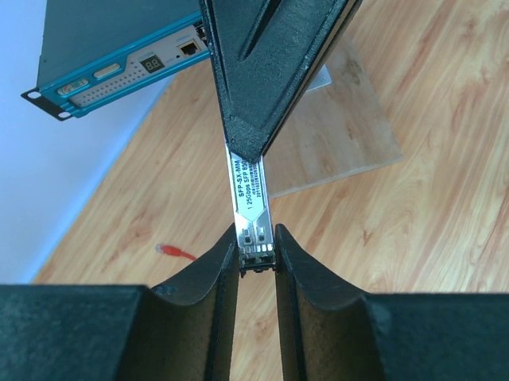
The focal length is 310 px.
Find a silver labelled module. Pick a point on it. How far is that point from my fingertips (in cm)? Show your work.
Where the fingertips would meet: pixel (257, 235), depth ≈ 14.9 cm
Silver labelled module: pixel (250, 198), depth ≈ 11.8 cm
Ahead = object depth - fingertip depth = 11.8 - 14.9 = -3.1 cm
Right of the fingertips ≈ -0.3 cm
Down from the fingertips ≈ -1.8 cm
Total distance = sqrt(ahead^2 + right^2 + down^2) = sqrt((-3.1)^2 + (-0.3)^2 + (-1.8)^2) = 3.6 cm
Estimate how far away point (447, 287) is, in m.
0.385
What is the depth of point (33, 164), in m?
0.532
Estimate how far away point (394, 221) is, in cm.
43.2
